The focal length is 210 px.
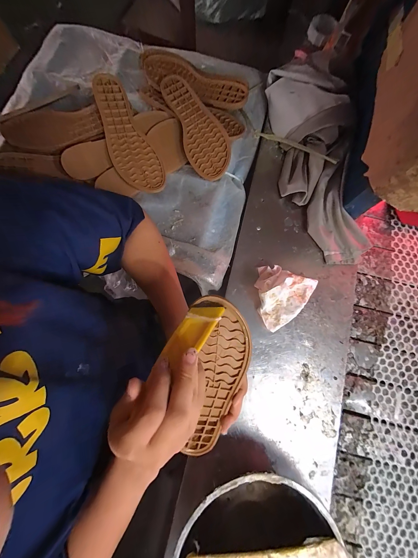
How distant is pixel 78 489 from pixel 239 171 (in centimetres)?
53.5

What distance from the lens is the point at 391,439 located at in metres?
0.370

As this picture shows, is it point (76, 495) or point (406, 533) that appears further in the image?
point (406, 533)

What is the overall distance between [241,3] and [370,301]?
907 mm

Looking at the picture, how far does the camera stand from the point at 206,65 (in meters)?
0.478

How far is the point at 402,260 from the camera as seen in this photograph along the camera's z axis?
41.5cm

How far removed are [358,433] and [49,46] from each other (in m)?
1.020

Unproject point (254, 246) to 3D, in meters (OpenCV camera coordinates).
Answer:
(0.088, -0.062, 0.407)

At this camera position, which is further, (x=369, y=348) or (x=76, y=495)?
(x=369, y=348)

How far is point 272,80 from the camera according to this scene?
451 mm

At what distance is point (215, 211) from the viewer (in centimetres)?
41.6

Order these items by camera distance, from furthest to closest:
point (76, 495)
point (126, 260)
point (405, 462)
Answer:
point (405, 462) > point (126, 260) > point (76, 495)

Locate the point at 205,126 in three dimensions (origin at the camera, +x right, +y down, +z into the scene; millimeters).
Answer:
(-6, -300, 416)

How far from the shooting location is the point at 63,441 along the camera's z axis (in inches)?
7.93

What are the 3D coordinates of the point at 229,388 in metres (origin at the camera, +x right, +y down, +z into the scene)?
(0.027, 0.143, 0.274)

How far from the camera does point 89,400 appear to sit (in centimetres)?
22.4

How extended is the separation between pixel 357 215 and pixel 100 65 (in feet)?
2.120

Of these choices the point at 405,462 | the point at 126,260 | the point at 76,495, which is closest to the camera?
the point at 76,495

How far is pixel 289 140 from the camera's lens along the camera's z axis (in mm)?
422

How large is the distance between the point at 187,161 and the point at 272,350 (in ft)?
1.343

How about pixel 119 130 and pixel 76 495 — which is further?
pixel 119 130

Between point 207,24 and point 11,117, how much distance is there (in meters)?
0.657

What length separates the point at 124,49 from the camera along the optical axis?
488 mm
